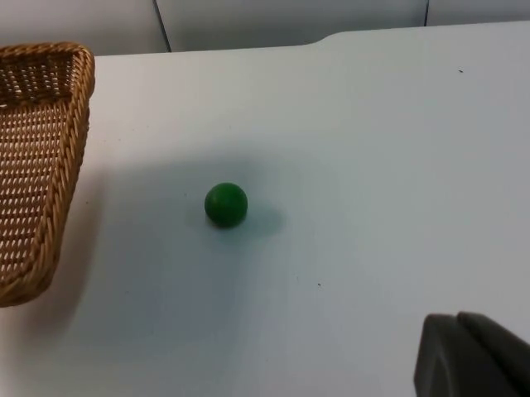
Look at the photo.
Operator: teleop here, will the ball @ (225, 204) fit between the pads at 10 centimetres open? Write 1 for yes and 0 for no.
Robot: 1
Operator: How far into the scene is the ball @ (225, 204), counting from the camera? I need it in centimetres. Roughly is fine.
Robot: The z-distance from the camera to the ball @ (225, 204) is 50 centimetres.
